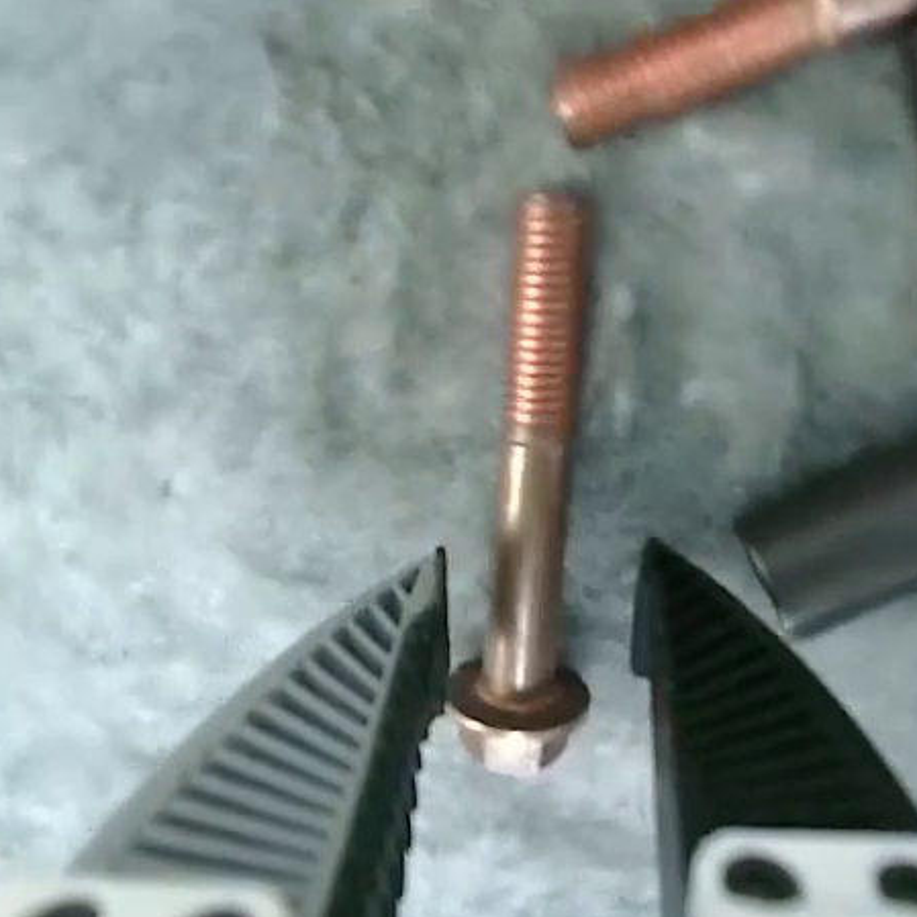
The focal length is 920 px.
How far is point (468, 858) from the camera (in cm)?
15.3
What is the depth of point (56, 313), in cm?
12.1
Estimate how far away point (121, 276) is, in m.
0.119
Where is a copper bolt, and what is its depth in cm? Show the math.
Position in the image: (534, 452)
Opposite edges: (509, 772), (588, 205)
Size in pixels = sqrt((588 - 509)^2 + (772 - 205)^2) = 572 px
Actual size ≈ 7.7 cm
Depth = focal length * actual size / size in pixels = 920 * 7.7 / 572 = 12.4 cm
